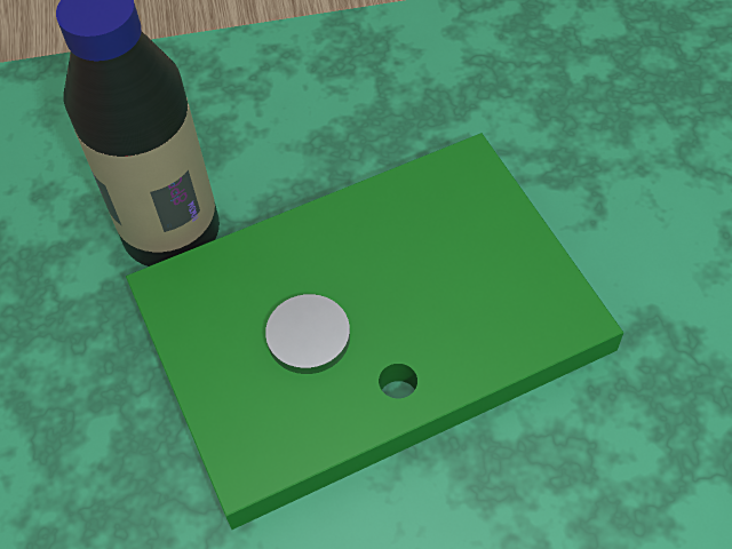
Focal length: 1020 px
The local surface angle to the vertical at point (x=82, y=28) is 90°.
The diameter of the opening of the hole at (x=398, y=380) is 17 mm.
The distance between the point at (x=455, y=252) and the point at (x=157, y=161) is 144 mm.
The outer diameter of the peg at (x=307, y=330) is 37 mm.
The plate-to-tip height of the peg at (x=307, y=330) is 6 mm.
